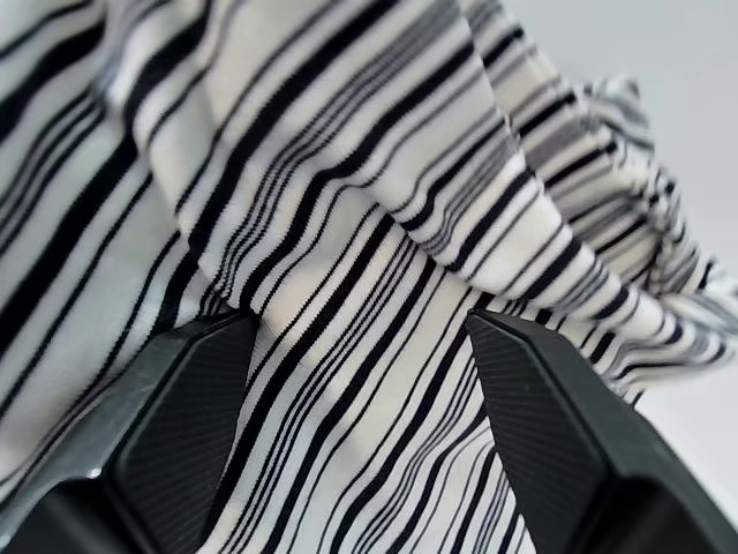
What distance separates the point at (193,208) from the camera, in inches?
3.0 in
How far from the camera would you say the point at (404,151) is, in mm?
87 mm
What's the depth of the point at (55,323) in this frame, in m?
0.071 m
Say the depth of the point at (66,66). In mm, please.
62 mm
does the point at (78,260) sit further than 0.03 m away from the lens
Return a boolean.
True
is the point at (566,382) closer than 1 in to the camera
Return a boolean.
False
